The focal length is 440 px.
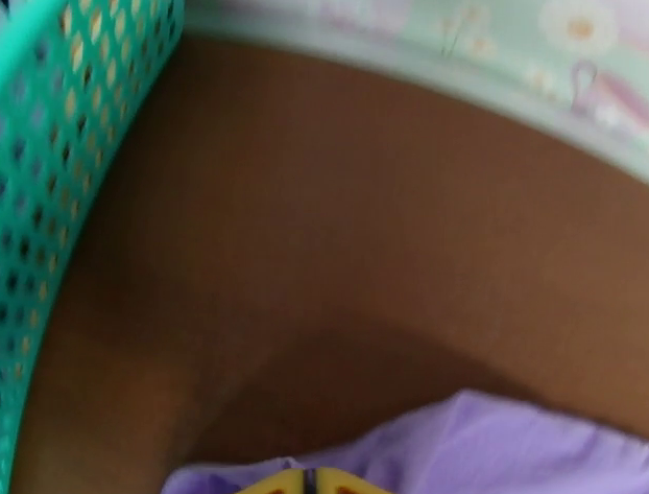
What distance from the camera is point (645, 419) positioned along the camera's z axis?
0.145m

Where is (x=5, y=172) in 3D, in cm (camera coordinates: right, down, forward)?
(-8.4, -2.0, 9.1)

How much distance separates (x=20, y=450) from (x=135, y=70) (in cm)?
16.6

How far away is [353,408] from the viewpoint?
147 mm

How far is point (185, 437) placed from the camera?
0.466ft

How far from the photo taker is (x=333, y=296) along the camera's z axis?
157 millimetres

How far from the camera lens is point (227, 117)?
175 mm

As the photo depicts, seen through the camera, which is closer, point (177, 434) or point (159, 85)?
point (177, 434)

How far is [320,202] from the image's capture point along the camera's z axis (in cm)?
16.6

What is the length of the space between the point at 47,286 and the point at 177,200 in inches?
2.50

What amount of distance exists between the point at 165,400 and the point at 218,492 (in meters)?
0.039

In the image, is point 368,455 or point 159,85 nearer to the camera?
point 368,455

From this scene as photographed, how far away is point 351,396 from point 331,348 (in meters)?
0.019

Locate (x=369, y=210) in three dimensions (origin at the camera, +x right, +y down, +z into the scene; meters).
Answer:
(0.017, -0.014, 0.166)

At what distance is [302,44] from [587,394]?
0.647 ft

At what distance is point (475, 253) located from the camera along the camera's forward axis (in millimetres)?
163

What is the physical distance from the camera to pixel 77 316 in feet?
0.498

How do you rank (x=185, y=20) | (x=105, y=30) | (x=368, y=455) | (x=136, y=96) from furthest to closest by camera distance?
(x=185, y=20) → (x=136, y=96) → (x=368, y=455) → (x=105, y=30)

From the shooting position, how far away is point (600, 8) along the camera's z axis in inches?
5.05

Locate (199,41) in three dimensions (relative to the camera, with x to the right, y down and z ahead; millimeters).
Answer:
(-59, -98, 186)

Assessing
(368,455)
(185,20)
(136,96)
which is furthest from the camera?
(185,20)

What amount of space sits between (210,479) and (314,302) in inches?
2.96

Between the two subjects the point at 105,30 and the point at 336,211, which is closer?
the point at 105,30
